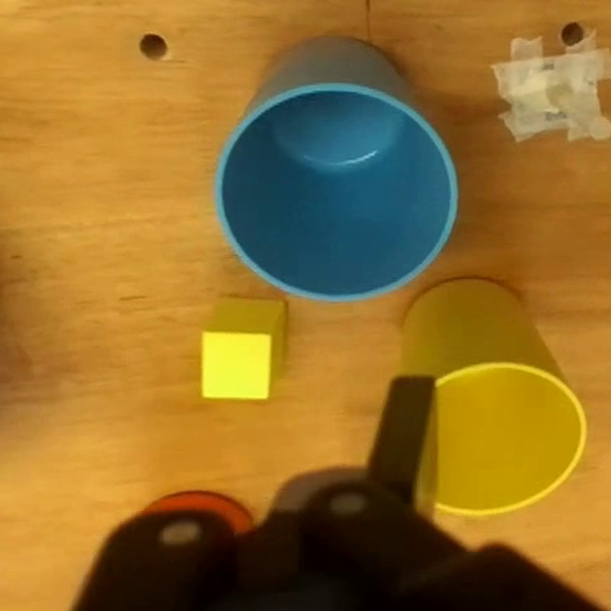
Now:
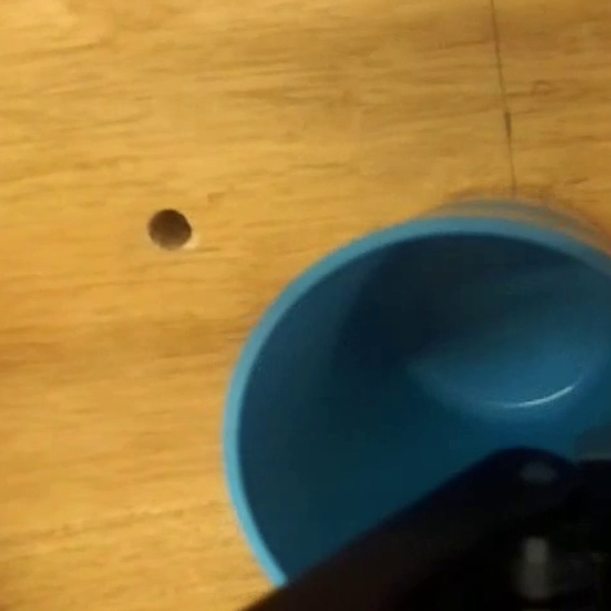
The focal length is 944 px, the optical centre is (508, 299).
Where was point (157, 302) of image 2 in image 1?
[144, 91]
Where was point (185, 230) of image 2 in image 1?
[163, 48]
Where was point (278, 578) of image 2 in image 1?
[244, 251]
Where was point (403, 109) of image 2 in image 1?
out of view
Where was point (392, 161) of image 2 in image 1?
[296, 18]
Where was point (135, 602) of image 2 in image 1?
[121, 272]
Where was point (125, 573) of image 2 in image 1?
[116, 253]
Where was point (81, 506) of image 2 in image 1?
[89, 211]
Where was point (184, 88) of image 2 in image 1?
out of view
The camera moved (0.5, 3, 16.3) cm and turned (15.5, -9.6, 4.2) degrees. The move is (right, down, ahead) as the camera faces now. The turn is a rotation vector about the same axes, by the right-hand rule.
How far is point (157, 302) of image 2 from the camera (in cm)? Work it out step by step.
Same point in image 1: (144, 91)
Lens distortion: small
Corrected for the turn = (144, 91) rotated by (-15.5, 9.6, -4.2) degrees = (318, 373)
Disparity in x = 318 - 157 = 161 px
Pixels from centre = 318 - 508 = -190 px
Depth = (focal length × move right - pixels from centre × move ahead) / disparity = (944 × 0.5 - (-190) × 16.3) / 161 = (472 - (-3097)) / 161 = 3569 / 161 = 22.2 cm
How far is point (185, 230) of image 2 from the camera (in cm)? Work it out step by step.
Same point in image 1: (163, 48)
Lens distortion: small
Corrected for the turn = (163, 48) rotated by (-15.5, 9.6, -4.2) degrees = (335, 333)
Disparity in x = 335 - 185 = 150 px
Pixels from centre = 335 - 508 = -173 px
Depth = (focal length × move right - pixels from centre × move ahead) / disparity = (944 × 0.5 - (-173) × 16.3) / 150 = (472 - (-2819.9)) / 150 = 3291.9 / 150 = 21.9 cm
